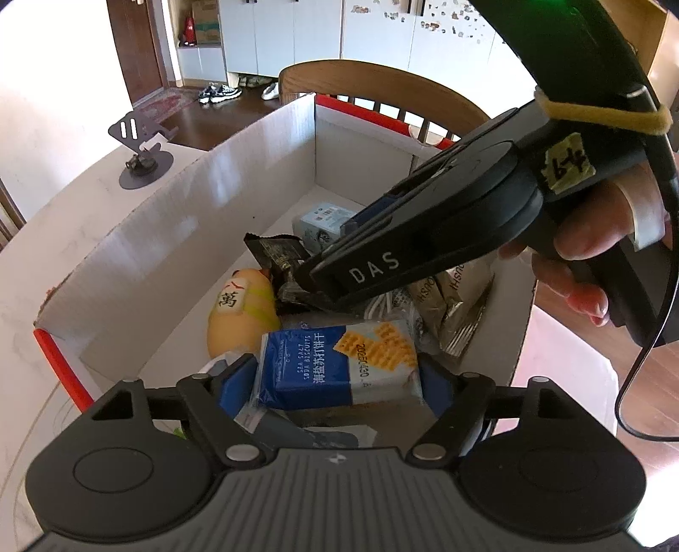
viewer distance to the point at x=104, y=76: 67 cm.
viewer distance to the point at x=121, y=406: 7 cm.
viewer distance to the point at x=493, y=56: 109 cm.
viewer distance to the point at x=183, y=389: 8 cm.
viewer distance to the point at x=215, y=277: 25 cm.
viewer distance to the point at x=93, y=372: 15 cm.
